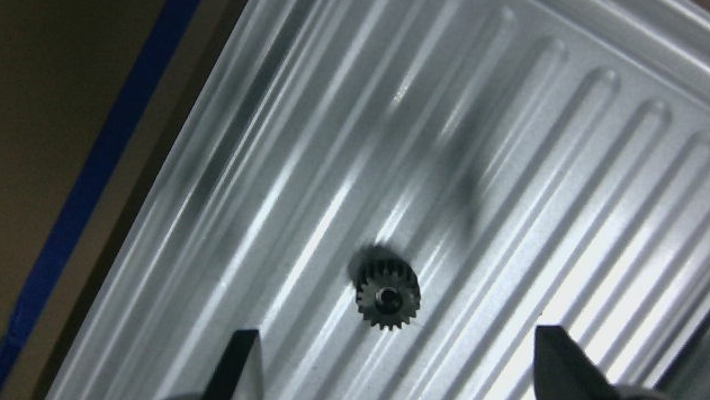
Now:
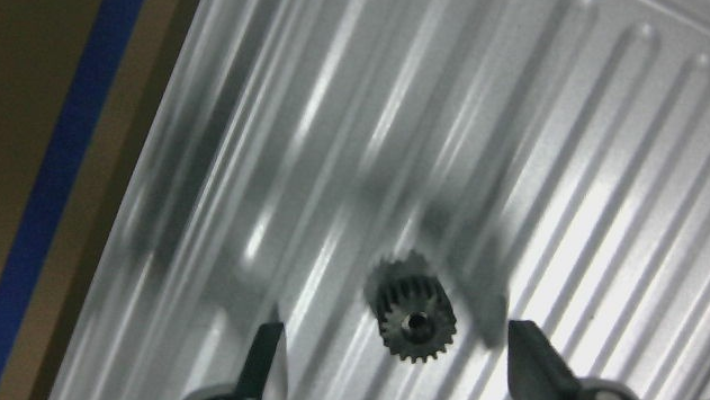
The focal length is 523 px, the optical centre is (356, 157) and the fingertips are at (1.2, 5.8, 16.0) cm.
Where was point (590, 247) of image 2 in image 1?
[544, 253]
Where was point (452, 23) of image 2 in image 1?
[444, 52]
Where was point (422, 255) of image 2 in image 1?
[399, 242]
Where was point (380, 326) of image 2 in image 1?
[357, 295]
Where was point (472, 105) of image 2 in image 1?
[454, 121]
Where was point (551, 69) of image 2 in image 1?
[524, 98]
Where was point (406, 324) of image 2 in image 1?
[379, 296]
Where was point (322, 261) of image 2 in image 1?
[316, 237]
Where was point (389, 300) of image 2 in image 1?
[367, 274]
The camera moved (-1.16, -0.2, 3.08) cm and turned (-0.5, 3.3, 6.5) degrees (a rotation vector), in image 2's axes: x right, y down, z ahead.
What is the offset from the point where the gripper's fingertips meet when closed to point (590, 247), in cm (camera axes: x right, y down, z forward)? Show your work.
In image 1: (544, 253)
Lens distortion: small
Without the rotation = (544, 253) rotated by (0.5, -3.3, -6.5) degrees = (520, 227)
Shift in x = 520 - 590 = -70 px
Pixels from centre = 520 - 356 = 164 px
Depth = (focal length * move right - pixels from centre * move ahead) / shift = (523 * (-1.16) - 164 * 3.08) / (-70) = (-606.68 - 505.12) / (-70) = -1111.8 / (-70) = 15.9 cm
Right of the camera = (x - centre x) * depth / focal length = (590 - 356) * 15.9 / 523 = 7.1 cm
Down from the camera = (y - centre y) * depth / focal length = (247 - 157) * 15.9 / 523 = 2.7 cm
From the fingertips = (right, down, depth) - fingertips = (7.1, 2.7, 15.9) - (1.2, 5.8, 16.0) = (5.9, -3.1, -0.1) cm
Between the fingers? no
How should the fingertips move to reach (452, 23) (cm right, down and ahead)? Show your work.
In image 1: (444, 52)
Lens distortion: small
Without the rotation = (444, 52) rotated by (0.5, -3.3, -6.5) degrees = (401, 40)
Shift in x = 401 - 452 = -51 px
Pixels from centre = 401 - 356 = 45 px
Depth = (focal length * move right - pixels from centre * move ahead) / shift = (523 * (-1.16) - 45 * 3.08) / (-51) = (-606.68 - 138.6) / (-51) = -745.28 / (-51) = 14.6 cm
Right of the camera = (x - centre x) * depth / focal length = (452 - 356) * 14.6 / 523 = 2.7 cm
Down from the camera = (y - centre y) * depth / focal length = (23 - 157) * 14.6 / 523 = -3.7 cm
From the fingertips = (right, down, depth) - fingertips = (2.7, -3.7, 14.6) - (1.2, 5.8, 16.0) = (1.5, -9.5, -1.4) cm
Between the fingers? no
